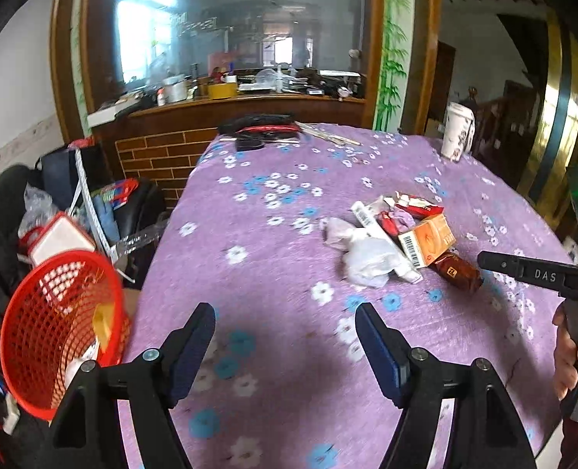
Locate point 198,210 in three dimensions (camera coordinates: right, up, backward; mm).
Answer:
(-131, 36, -328)

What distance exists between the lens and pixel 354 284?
9.50 inches

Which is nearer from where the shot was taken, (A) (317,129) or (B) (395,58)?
(A) (317,129)

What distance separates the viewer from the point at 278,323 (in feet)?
0.67

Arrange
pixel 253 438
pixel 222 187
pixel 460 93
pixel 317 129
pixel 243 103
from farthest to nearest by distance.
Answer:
1. pixel 460 93
2. pixel 243 103
3. pixel 317 129
4. pixel 222 187
5. pixel 253 438

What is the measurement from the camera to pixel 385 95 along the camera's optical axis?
2.909 ft

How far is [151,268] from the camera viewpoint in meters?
0.24

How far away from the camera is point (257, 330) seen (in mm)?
197

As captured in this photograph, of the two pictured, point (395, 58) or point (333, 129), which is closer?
point (333, 129)

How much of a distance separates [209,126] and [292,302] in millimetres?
788

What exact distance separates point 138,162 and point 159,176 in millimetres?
129

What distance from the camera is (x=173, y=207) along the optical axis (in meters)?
1.03

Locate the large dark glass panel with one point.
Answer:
(225,45)

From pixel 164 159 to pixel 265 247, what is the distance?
84.1 cm

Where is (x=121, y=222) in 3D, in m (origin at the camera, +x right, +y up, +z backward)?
(-0.610, 0.050, -0.710)

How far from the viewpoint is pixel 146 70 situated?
761 millimetres

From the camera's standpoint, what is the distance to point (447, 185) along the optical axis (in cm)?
45.0

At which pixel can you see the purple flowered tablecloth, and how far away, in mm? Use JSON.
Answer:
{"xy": [271, 234], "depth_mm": 297}
